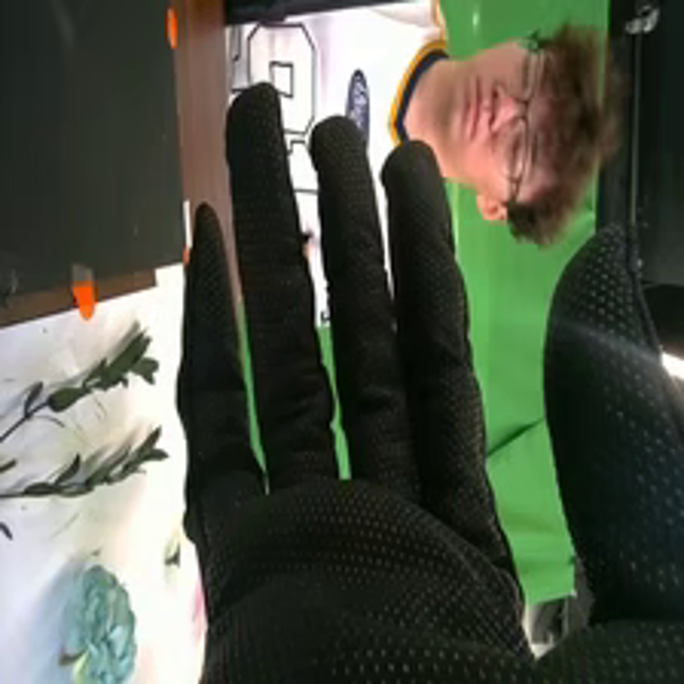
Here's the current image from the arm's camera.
Q: Tell me the distance from the viewpoint to the spot at pixel (96, 477). Measure in centimeters. Digits only.
A: 20.6
Q: i need the depth for the spot at pixel (508, 285)
Measure in centimeters. Digits only.
A: 130.4
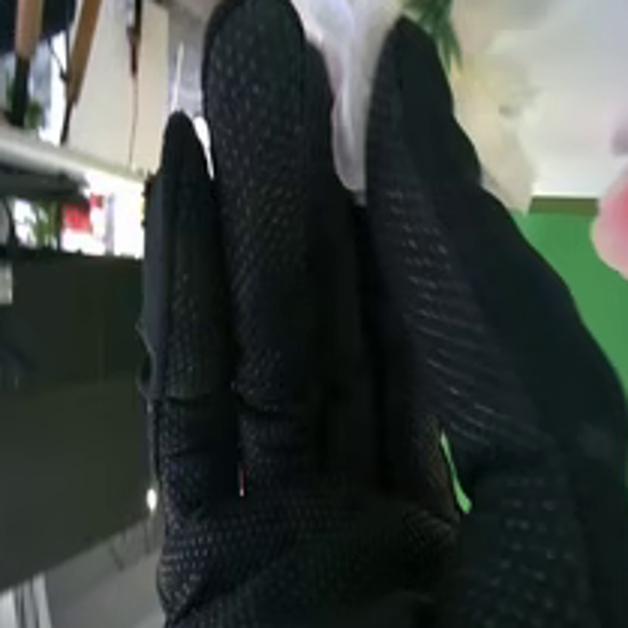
Q: Tell me the distance from the viewpoint to the spot at pixel (13, 530). Measure in centimeters. Digits only.
A: 59.8
Q: i need the depth for the spot at pixel (121, 82)
Measure in centimeters. Digits only.
A: 192.7
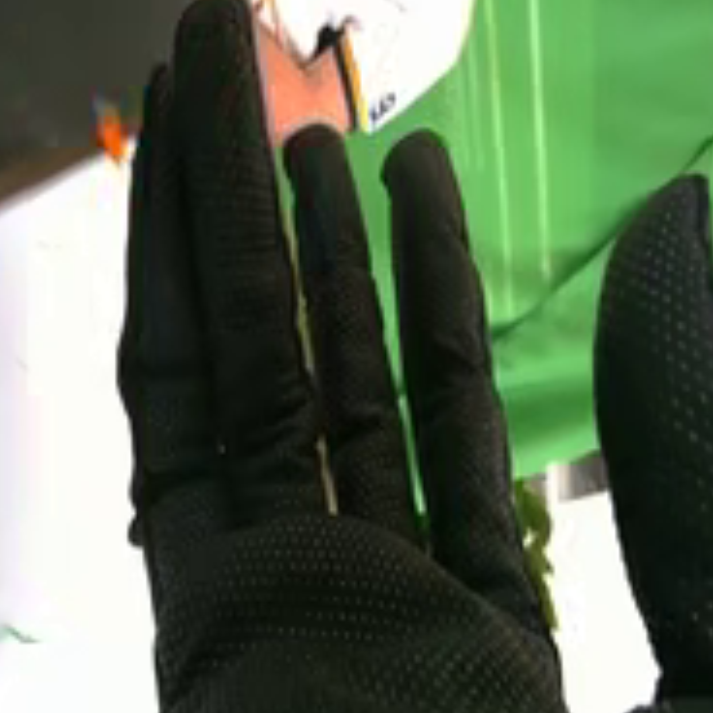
Q: Tell me the distance from the viewpoint to the spot at pixel (556, 71). Measure in centimeters. Digits only.
A: 119.8
Q: i need the depth for the spot at pixel (474, 17)
Measure in centimeters. Digits only.
A: 119.4
